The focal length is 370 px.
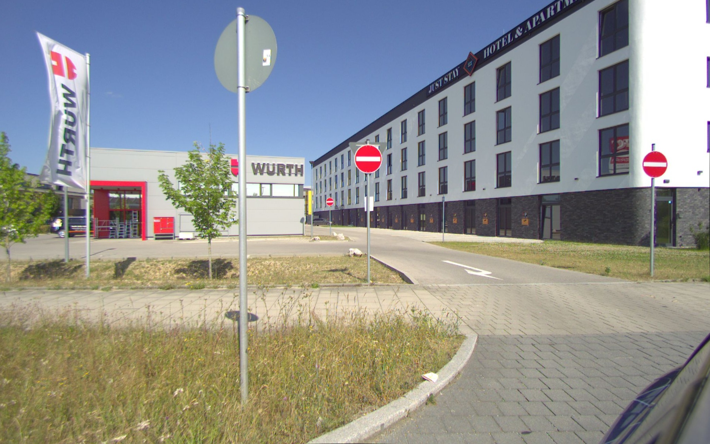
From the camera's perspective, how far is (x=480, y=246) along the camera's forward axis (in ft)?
58.8

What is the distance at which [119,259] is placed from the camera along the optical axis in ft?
53.8

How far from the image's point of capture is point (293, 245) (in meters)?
22.2

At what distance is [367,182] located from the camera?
54.1m

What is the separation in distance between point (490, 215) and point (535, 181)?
15.9ft

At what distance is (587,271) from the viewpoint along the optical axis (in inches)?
358

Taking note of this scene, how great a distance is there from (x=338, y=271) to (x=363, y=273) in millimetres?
1028

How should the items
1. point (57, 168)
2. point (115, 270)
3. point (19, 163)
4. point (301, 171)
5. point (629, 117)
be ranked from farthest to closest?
point (301, 171) → point (629, 117) → point (115, 270) → point (19, 163) → point (57, 168)

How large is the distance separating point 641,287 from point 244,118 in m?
7.82

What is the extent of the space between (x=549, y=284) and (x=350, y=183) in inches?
2145

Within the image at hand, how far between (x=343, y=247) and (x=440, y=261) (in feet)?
30.4

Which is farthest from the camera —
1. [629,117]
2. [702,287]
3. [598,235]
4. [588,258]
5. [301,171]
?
[301,171]

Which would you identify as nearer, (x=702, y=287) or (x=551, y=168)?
(x=702, y=287)

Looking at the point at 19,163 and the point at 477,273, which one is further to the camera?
the point at 19,163

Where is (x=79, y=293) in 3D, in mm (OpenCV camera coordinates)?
(-5065, 1353, 6862)

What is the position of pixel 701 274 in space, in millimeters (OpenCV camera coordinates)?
(7546, 1178, 7890)

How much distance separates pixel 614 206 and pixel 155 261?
22.7 meters

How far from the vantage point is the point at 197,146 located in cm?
1162

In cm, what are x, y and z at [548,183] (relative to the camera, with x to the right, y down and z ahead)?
(1270, -210, 2346)

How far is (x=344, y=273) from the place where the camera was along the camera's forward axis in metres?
9.33

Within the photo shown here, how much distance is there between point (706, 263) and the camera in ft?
32.5

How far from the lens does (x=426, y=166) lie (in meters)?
37.9

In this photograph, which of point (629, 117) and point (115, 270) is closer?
point (115, 270)
